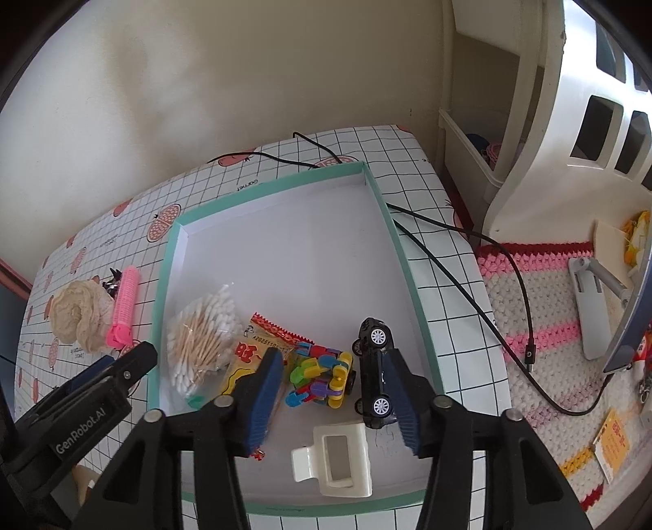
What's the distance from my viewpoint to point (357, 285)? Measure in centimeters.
20.5

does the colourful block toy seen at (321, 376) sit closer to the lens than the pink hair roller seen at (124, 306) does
yes

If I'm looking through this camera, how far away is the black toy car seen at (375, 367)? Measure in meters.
0.146

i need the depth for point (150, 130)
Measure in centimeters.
31.9

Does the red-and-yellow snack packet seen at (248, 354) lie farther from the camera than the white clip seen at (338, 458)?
yes

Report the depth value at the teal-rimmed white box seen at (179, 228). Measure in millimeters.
254

